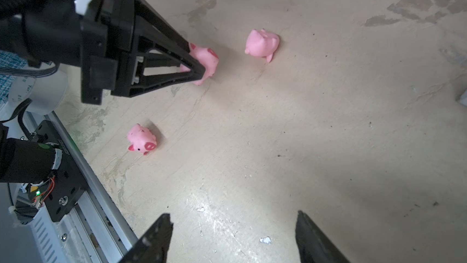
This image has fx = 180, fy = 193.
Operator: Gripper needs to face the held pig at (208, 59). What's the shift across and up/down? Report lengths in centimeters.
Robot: left 2.5, up 5.2
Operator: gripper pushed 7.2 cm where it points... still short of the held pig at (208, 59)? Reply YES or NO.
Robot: YES
